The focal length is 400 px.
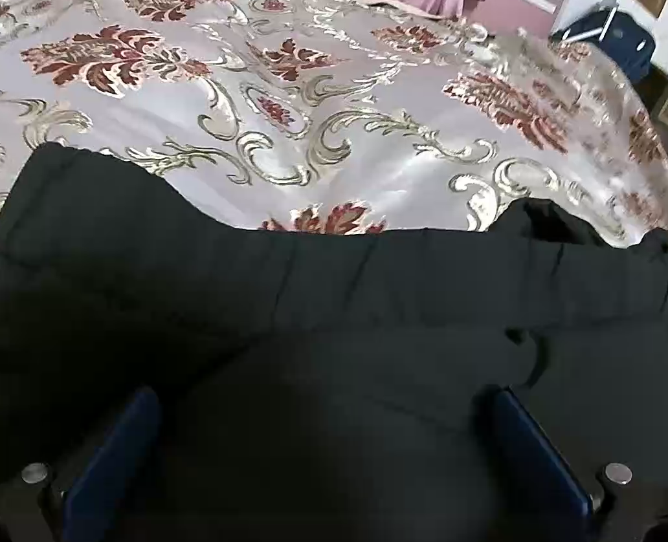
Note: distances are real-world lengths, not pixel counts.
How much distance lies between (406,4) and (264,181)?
2.710 ft

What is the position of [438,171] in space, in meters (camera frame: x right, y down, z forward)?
(0.089, -0.084, 0.325)

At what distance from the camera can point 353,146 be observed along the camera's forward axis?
0.35 m

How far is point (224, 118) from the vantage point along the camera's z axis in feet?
1.02

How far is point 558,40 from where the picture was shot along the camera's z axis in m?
0.99

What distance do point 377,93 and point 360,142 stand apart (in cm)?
7.6

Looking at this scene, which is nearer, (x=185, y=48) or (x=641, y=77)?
(x=185, y=48)

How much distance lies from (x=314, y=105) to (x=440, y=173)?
0.16 m

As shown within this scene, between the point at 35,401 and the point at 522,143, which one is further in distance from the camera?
the point at 522,143

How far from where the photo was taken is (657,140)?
2.171ft

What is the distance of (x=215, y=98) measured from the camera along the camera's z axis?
31.2 cm

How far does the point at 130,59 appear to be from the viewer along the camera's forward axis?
286 millimetres

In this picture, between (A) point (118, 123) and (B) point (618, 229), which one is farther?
(B) point (618, 229)

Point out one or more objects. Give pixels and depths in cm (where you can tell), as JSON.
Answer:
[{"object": "shiny floral bedspread", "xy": [268, 85], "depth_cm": 39.0}, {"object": "large black garment", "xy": [268, 292]}]

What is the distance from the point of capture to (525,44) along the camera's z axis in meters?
0.90

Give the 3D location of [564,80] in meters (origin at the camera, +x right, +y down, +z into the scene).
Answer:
(0.600, -0.496, 0.829)

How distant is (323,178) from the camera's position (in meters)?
0.34

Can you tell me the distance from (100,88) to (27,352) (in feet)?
0.80
